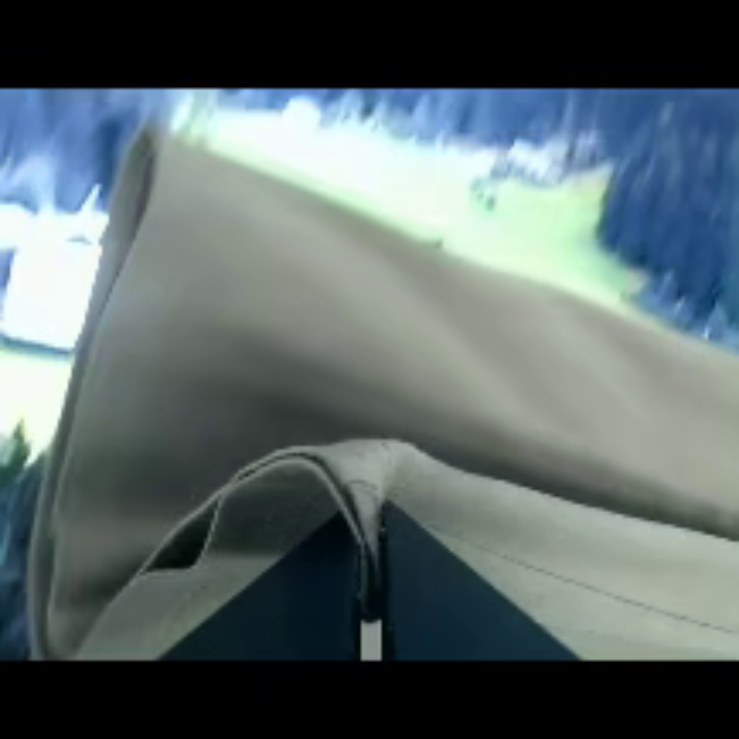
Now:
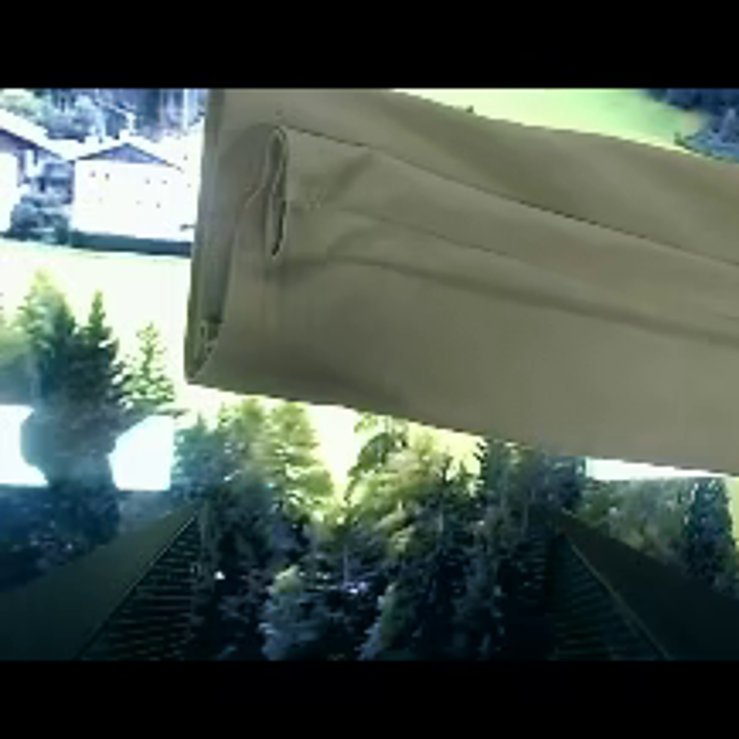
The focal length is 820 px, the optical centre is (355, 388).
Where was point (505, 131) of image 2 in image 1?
[475, 278]
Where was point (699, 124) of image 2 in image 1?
[651, 296]
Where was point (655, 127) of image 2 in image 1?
[613, 294]
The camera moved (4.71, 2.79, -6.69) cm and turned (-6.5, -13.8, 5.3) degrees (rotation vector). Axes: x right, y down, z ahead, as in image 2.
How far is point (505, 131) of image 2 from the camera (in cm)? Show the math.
Same point in image 1: (475, 278)
Lens distortion: small
Without the rotation = (475, 278) rotated by (6.5, 13.8, -5.3) degrees = (677, 149)
Parallax in x = 677 - 505 = 172 px
Pixels from centre = 677 - 355 = 322 px
Depth = (focal length * move right - pixels from centre * move ahead) / parallax = (820 * 4.71 - 322 * (-6.69)) / 172 = (3862.2 - (-2154.18)) / 172 = 6016.38 / 172 = 35.0 cm
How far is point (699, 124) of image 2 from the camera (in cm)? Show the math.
Same point in image 1: (651, 296)
Lens distortion: small
Without the rotation = (651, 296) rotated by (6.5, 13.8, -5.3) degrees = (895, 140)
Parallax in x = 895 - 699 = 196 px
Pixels from centre = 895 - 355 = 540 px
Depth = (focal length * move right - pixels from centre * move ahead) / parallax = (820 * 4.71 - 540 * (-6.69)) / 196 = (3862.2 - (-3612.6)) / 196 = 7474.8 / 196 = 38.1 cm
